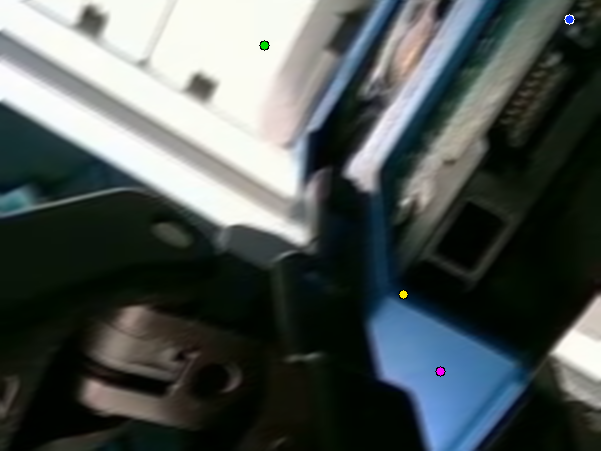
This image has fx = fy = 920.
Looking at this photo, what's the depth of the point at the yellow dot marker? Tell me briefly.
Looks like 4.9in.

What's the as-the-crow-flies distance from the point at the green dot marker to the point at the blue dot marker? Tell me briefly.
The distance is about 7.5in.

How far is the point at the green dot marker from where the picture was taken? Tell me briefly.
It's about 11.8in away.

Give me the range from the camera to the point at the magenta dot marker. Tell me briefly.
4.9in or so.

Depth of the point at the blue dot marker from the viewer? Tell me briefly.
That's 4.6in.

